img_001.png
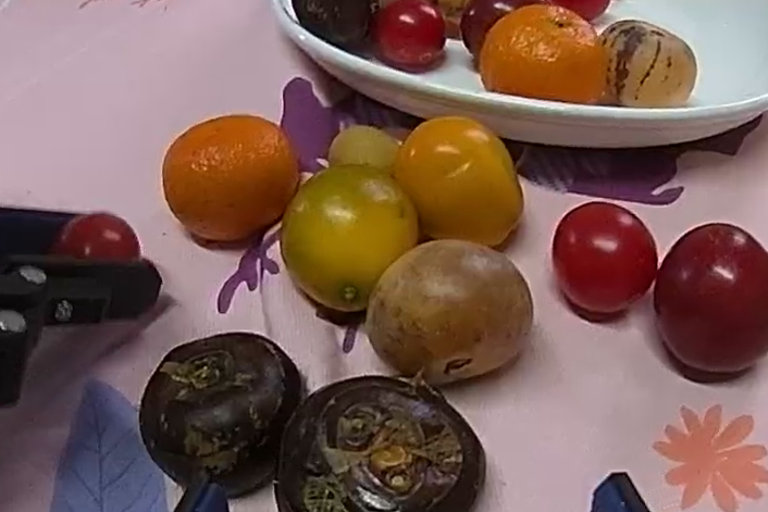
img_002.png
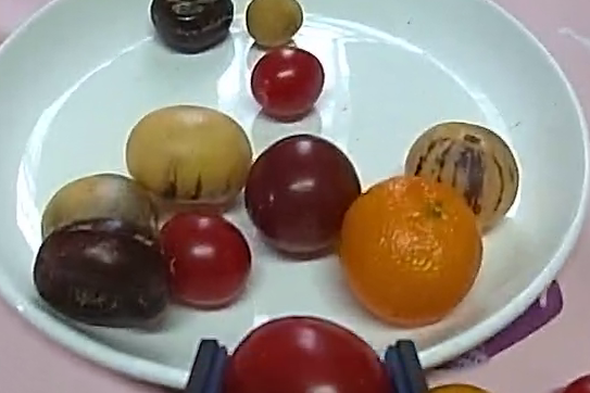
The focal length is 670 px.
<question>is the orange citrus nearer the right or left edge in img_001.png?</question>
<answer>Left.</answer>
